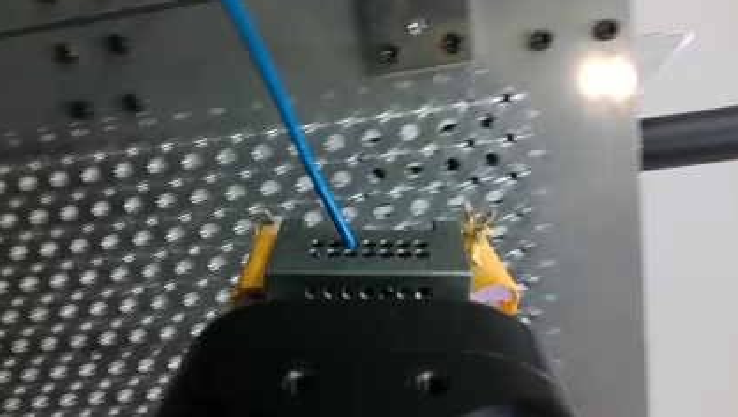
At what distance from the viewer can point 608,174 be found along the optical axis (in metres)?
0.294

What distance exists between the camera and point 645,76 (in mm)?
300

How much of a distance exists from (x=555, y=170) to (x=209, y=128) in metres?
0.196

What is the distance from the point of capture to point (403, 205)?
311 mm

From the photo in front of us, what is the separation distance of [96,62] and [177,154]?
0.064 metres

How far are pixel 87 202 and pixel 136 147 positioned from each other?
4.5 centimetres

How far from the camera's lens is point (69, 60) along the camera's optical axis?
294 mm

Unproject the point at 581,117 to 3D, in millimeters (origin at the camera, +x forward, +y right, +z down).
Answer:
(289, 115, -49)

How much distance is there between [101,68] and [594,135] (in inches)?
10.66

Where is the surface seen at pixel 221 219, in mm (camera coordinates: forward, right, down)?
(315, -87, 7)

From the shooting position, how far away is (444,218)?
311 mm

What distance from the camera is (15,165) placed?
1.010 feet

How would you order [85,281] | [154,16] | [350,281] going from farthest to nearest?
[85,281] > [154,16] > [350,281]

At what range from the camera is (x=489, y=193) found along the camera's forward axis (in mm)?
303

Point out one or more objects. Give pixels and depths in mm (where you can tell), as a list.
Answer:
- perforated worktop (128, 260): 316 mm
- blue cable (286, 110)
- connector (366, 280): 108 mm

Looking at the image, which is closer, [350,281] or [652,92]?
[350,281]

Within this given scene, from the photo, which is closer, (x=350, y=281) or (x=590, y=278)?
(x=350, y=281)

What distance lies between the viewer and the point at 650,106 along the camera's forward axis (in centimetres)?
31.4
